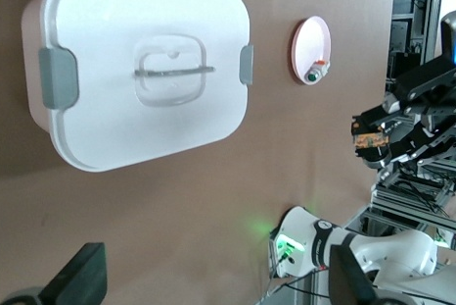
How far left or right of the fingertips is the box located at [145, 70]? In mm, please. A rough figure will do.

112 left

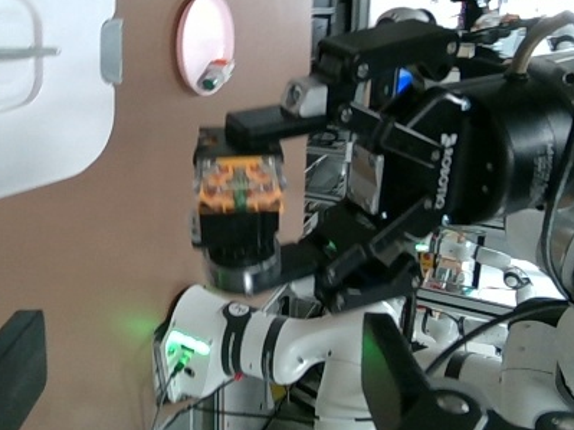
How far left or right of the fingertips is the switch located at [238, 200]? In mm, please. A rough figure will do.

10 right

